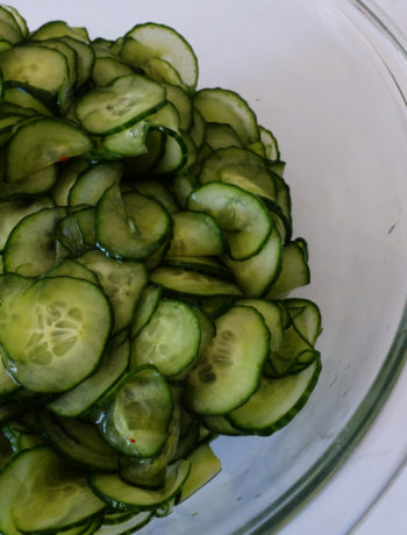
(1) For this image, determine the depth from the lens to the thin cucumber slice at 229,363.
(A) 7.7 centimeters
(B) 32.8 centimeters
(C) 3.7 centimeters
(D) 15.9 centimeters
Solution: B
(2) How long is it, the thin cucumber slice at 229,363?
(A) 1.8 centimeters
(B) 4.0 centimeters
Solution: B
